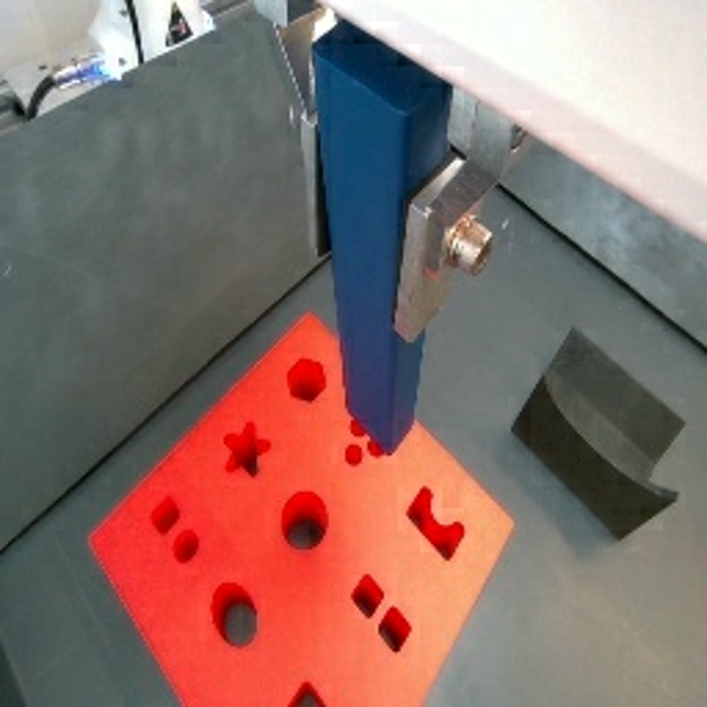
**Question:** Which one is more distant from the lens: the spot at (346, 178) or the spot at (606, 230)?
**Answer:** The spot at (606, 230).

**Question:** Which one is more distant from the lens: the flat red block seen at (280, 539) or the spot at (415, 128)?
**Answer:** The flat red block seen at (280, 539).

**Question:** From this vantage point, how far off is the spot at (506, 404)? Round it.
**Answer:** 44 cm.

**Question:** Tell me the distance between the camera and the spot at (37, 51). Round it.
**Answer:** 60 cm.

**Question:** Work out how far the spot at (399, 608) is from the camera's viewpoint. Round it.
**Answer:** 30 cm.

**Question:** Would you say the spot at (327, 600) sits under 10 cm away from the camera? Answer yes or no.
**Answer:** No.

